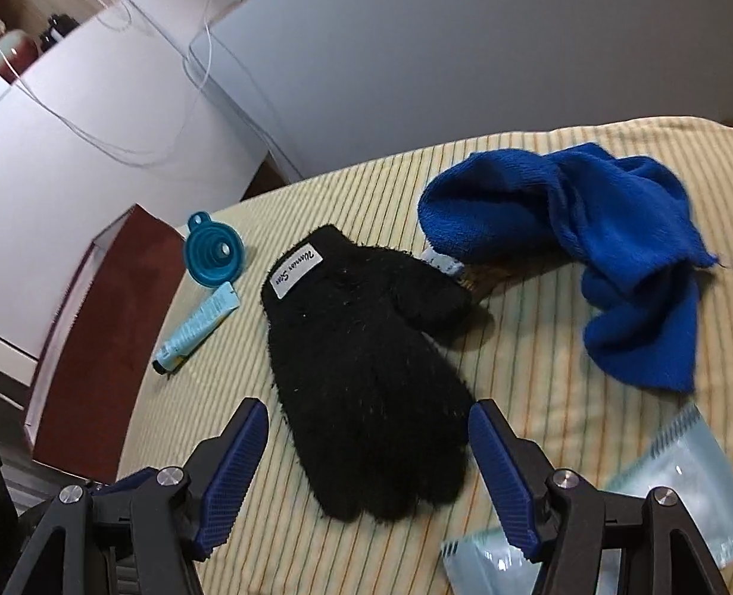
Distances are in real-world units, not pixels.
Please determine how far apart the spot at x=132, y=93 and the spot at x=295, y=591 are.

73.4 cm

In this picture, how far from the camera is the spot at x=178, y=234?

40.8 cm

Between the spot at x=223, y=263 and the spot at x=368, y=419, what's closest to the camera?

the spot at x=368, y=419

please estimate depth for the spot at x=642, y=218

12.4 cm

